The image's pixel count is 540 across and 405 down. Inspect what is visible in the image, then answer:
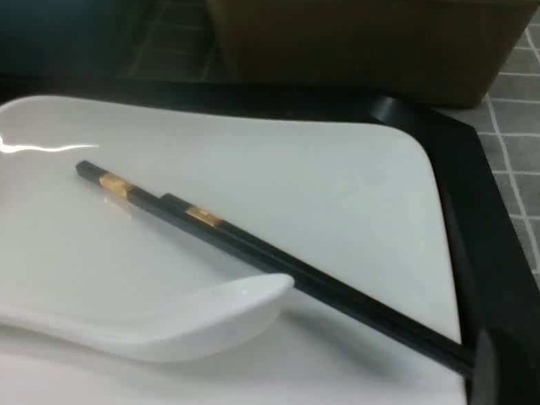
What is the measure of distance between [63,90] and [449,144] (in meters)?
0.225

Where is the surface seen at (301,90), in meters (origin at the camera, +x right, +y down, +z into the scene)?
(0.020, -0.069, 0.385)

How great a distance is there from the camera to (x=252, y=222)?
310 mm

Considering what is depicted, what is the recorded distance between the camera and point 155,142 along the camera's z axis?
1.166ft

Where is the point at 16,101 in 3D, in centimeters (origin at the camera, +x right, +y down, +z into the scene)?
(-13.2, -5.3, 34.7)

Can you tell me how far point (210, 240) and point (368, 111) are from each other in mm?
138

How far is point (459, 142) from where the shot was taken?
1.071 feet

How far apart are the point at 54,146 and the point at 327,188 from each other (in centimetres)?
14.8

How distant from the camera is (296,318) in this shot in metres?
0.265

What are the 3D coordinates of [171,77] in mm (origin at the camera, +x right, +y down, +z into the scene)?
(-65, -84, 430)

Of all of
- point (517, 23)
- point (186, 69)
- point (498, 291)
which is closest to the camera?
point (498, 291)

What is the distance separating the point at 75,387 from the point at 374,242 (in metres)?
0.142

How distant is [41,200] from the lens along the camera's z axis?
325 mm

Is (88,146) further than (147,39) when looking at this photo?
No

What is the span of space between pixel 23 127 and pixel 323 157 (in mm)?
158

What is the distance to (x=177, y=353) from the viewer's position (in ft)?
0.835

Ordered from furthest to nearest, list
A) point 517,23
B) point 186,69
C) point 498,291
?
point 186,69 → point 517,23 → point 498,291

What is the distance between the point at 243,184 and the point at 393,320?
0.385 ft

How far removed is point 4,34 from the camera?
0.392 meters

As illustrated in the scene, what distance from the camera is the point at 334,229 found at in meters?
0.305

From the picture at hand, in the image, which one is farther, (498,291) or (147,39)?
(147,39)

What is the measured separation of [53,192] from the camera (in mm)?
329

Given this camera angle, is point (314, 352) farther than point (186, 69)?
No
